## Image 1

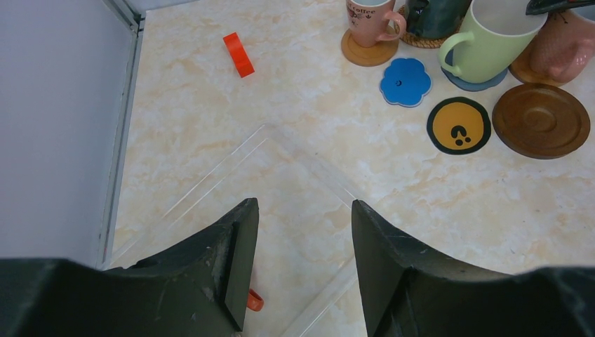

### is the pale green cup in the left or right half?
right

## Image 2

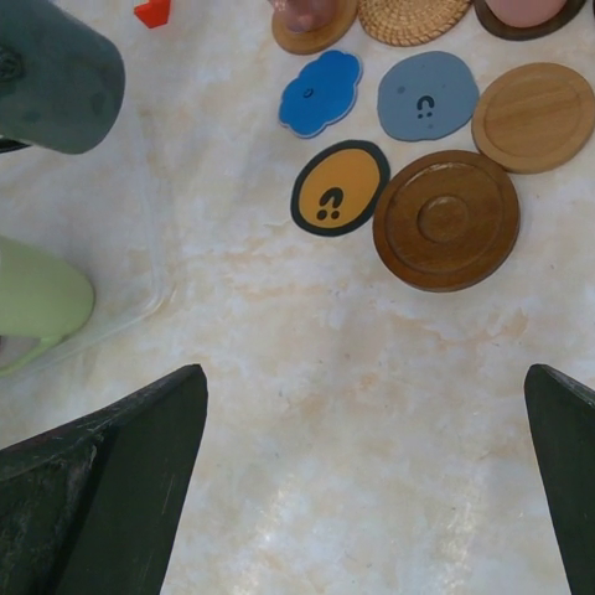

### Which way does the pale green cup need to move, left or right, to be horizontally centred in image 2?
right

